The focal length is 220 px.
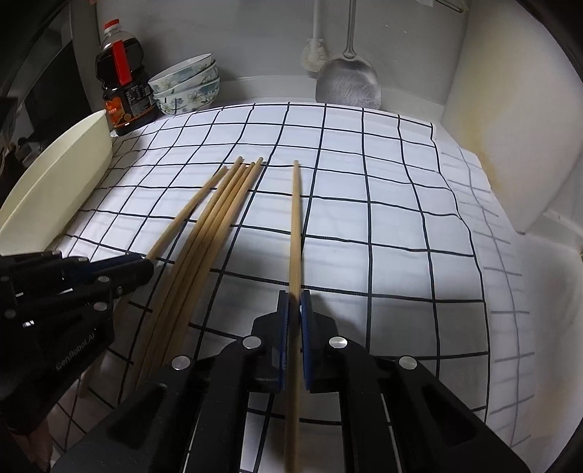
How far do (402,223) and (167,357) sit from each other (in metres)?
0.19

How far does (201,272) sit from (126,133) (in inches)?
15.22

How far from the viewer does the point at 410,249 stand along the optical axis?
149 millimetres

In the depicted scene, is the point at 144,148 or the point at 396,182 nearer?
the point at 396,182

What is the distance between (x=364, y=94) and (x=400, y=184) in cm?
16.0

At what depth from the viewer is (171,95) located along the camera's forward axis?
0.795 ft

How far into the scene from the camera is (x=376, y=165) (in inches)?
8.17

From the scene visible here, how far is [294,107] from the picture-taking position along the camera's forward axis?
0.25 m

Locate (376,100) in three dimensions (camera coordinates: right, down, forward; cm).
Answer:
(11.8, -20.9, 25.2)

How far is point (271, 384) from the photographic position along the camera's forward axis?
6.4 cm

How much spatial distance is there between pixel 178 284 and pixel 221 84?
38.4 cm

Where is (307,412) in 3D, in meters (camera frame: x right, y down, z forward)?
(0.007, 0.085, 0.094)

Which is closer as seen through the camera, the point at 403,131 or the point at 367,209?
the point at 367,209

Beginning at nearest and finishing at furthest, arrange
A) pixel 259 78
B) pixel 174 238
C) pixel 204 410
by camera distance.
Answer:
1. pixel 204 410
2. pixel 174 238
3. pixel 259 78

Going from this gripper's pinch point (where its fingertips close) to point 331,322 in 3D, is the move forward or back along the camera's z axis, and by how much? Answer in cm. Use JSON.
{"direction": "back", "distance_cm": 3.2}

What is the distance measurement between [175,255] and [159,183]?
0.10 m

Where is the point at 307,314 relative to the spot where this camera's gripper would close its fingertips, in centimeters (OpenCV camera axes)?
(0.6, -0.6, -2.9)

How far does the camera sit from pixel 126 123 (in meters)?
0.29

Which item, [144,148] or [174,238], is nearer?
[174,238]

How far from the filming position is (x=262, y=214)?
0.17 m

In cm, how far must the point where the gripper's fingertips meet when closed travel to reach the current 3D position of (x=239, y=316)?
3.3

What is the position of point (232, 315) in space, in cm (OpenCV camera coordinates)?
(-3.6, 4.0, 12.6)

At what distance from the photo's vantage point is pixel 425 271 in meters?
0.14

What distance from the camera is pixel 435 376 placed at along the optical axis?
0.320 ft

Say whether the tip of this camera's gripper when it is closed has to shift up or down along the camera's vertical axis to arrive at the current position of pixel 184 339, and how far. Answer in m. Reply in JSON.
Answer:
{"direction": "down", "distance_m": 0.018}

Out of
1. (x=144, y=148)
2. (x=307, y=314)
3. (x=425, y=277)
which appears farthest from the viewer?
(x=144, y=148)

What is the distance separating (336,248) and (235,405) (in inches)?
4.74
